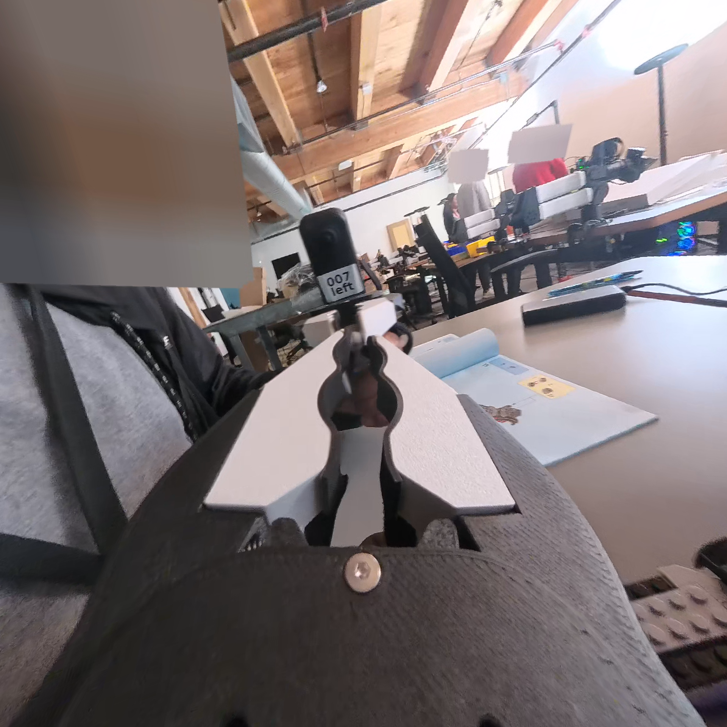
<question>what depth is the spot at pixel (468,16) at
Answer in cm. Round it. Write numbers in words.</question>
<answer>Three hundred forty-four centimetres</answer>
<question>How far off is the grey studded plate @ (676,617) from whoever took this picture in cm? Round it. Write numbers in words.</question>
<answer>Twelve centimetres</answer>
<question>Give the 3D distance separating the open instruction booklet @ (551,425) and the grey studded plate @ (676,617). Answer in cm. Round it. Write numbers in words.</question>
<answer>Fifteen centimetres</answer>
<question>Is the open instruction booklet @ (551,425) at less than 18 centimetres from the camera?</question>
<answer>No</answer>
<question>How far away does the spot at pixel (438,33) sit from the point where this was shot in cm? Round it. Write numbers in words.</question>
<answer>Four hundred centimetres</answer>
